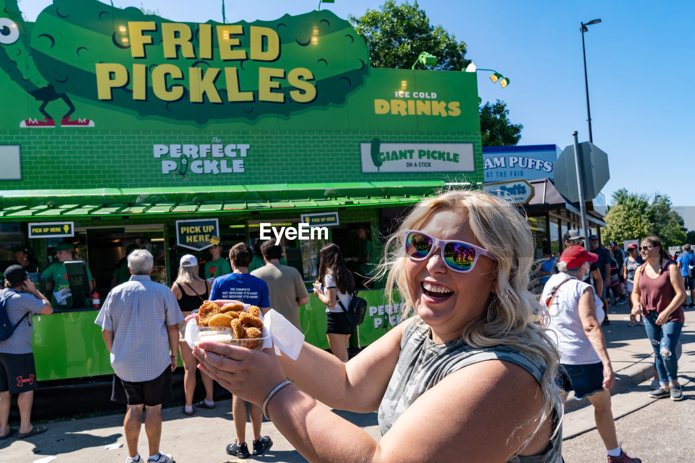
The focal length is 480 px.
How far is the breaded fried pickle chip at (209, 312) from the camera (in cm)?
193.7
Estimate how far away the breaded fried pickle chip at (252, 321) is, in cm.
167.3
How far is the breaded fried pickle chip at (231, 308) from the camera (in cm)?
193.6
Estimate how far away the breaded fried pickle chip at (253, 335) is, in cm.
160.0
